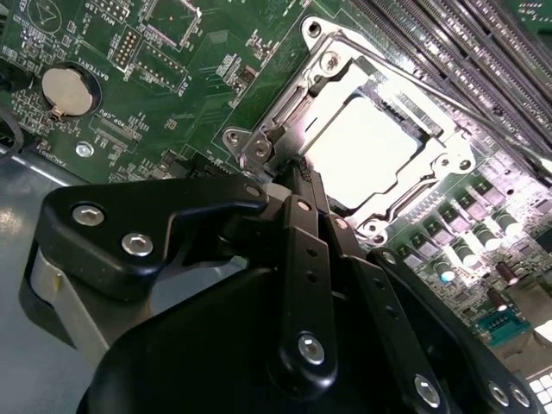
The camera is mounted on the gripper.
Query: Is the cpu @ [366, 142] further back in the scene than pixel [529, 327]? Answer yes or no.
Result: no
Query: Depth to pixel [37, 102], please. Round it.
Result: about 15 cm
Query: the depth at pixel [341, 247]? Round it.
Result: about 11 cm
Query: I'd like to know which is nearer the camera: pixel [249, 128] or pixel [313, 351].
Result: pixel [313, 351]
Query: What's the as-the-crow-flies distance from pixel [511, 50] to the cpu @ [366, 142]? Round it.
Result: about 6 cm
Query: What's the straight distance from pixel [249, 128] over to pixel [37, 102]? Round it.
Result: about 9 cm
